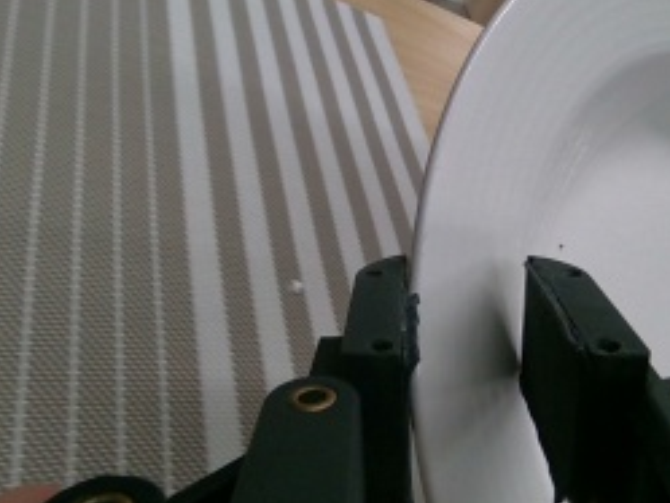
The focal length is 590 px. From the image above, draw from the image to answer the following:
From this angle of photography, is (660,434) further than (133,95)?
No

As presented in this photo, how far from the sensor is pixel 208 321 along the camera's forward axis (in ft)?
0.707

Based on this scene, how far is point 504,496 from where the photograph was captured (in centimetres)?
9.9

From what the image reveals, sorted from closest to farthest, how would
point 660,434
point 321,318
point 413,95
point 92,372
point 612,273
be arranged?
point 660,434 < point 612,273 < point 92,372 < point 321,318 < point 413,95

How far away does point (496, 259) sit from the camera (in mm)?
108

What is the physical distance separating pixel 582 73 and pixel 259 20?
25.5 centimetres

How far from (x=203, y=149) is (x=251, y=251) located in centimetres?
5.4

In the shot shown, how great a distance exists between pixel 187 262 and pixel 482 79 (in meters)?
0.147

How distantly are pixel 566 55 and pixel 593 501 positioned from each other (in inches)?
3.79

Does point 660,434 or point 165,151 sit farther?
point 165,151

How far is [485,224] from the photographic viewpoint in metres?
0.108

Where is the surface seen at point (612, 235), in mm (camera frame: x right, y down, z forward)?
(80, -5, 159)

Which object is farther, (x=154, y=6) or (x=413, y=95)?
(x=413, y=95)

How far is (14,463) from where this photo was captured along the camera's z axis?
16.4 centimetres

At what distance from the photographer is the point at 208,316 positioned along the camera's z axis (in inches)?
8.53

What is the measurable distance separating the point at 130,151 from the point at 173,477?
130mm

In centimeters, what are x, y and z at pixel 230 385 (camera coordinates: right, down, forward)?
(-3.5, 4.6, 20.4)

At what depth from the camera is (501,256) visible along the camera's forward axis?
110 millimetres

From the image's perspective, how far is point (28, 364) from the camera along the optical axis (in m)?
0.181

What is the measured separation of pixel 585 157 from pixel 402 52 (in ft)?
0.925

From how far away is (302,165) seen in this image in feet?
0.949

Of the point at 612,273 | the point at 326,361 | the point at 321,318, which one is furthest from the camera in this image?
the point at 321,318

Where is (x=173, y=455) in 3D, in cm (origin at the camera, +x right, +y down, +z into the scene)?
(-4.8, 6.2, 18.3)
